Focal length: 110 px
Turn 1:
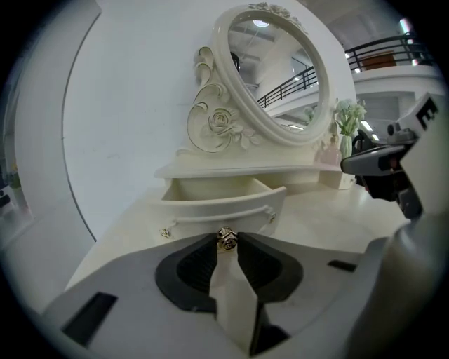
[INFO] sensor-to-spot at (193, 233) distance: 10.5 cm.
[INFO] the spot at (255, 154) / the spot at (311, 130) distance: 27.2 cm.
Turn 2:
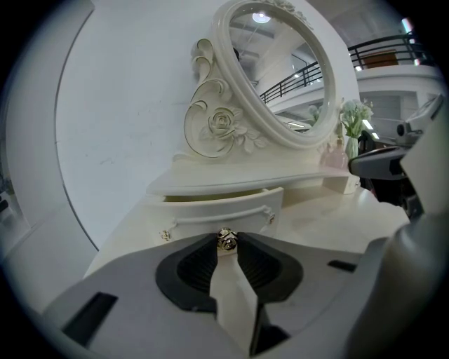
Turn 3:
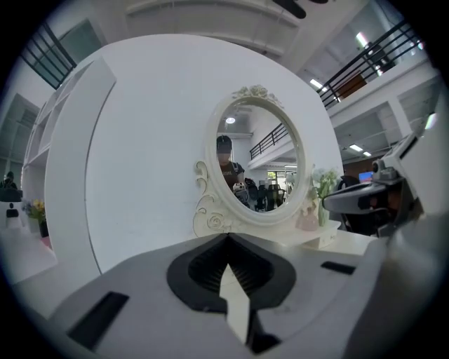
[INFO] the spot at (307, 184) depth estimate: 46.8 cm.
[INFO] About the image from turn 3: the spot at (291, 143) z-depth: 54.7 cm.
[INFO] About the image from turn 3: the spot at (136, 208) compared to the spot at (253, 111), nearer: The spot at (136, 208).
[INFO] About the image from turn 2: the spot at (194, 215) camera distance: 10.3 cm.
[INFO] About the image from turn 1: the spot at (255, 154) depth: 30.8 cm.
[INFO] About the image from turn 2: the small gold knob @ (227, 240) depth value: 9.9 cm.
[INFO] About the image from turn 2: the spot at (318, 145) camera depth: 29.9 cm.
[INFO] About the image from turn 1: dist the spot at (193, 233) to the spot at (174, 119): 31.4 cm.
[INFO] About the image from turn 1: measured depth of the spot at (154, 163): 29.1 cm.
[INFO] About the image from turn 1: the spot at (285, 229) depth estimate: 17.1 cm.
